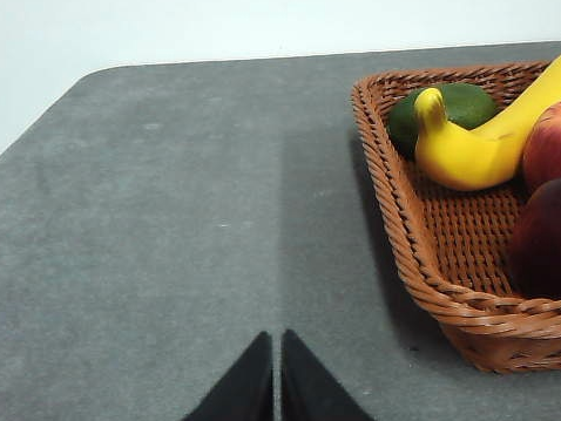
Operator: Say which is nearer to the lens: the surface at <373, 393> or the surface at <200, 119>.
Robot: the surface at <373, 393>
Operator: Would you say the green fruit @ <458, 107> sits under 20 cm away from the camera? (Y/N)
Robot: N
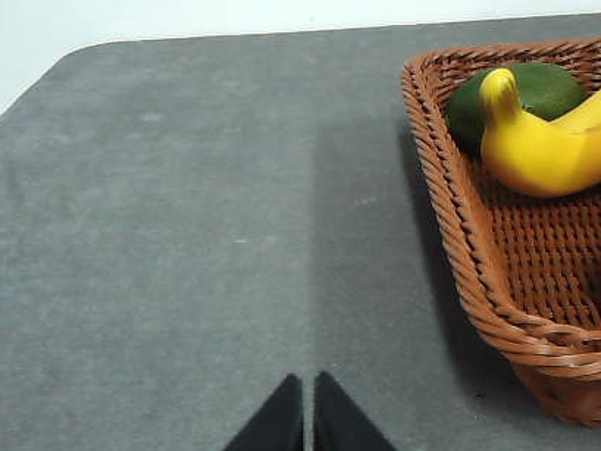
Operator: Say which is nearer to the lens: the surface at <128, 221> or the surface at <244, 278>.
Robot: the surface at <244, 278>
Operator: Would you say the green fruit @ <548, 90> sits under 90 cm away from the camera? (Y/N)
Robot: Y
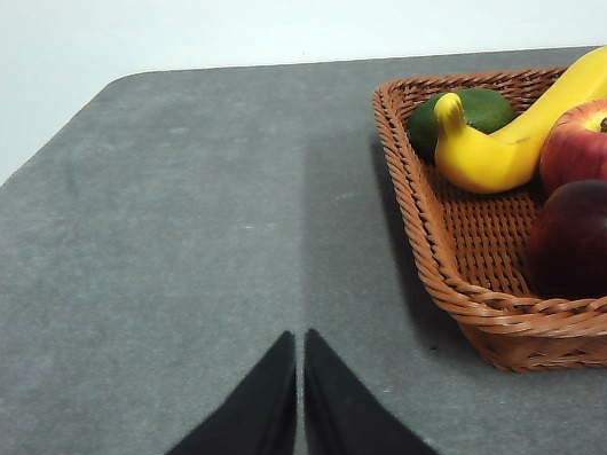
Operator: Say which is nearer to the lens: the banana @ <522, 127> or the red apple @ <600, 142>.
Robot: the red apple
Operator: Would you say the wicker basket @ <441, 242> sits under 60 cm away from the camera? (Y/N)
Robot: Y
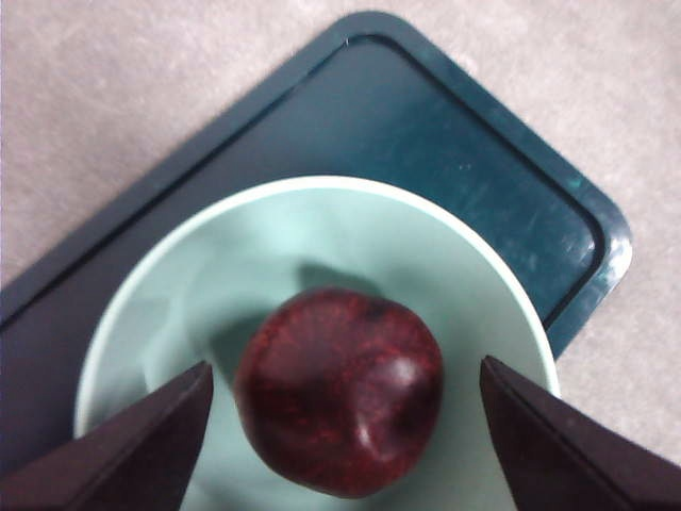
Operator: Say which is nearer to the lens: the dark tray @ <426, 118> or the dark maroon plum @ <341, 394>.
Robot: the dark maroon plum
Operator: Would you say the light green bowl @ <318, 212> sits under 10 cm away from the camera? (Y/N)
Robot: N
